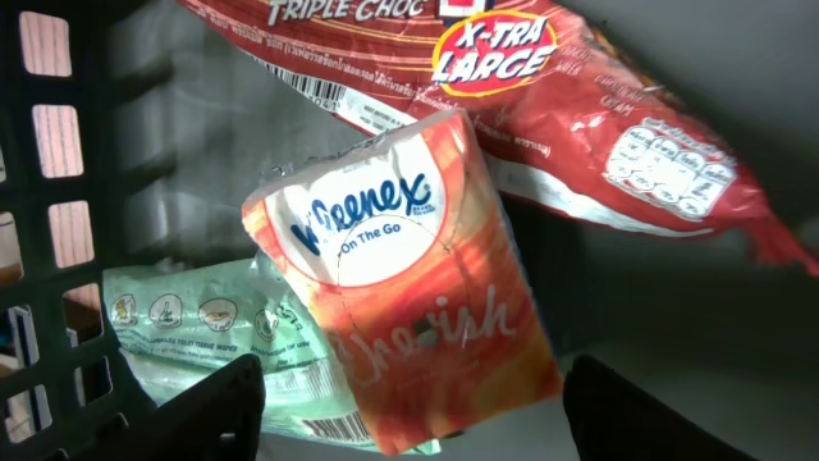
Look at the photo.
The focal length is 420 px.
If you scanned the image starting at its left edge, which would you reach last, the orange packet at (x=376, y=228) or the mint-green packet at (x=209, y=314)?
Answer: the orange packet
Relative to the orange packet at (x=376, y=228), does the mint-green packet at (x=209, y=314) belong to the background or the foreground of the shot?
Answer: the background
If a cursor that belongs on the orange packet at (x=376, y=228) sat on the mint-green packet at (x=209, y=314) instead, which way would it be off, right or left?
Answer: left
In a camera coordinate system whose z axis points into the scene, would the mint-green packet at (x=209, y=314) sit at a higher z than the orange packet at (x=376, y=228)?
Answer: yes
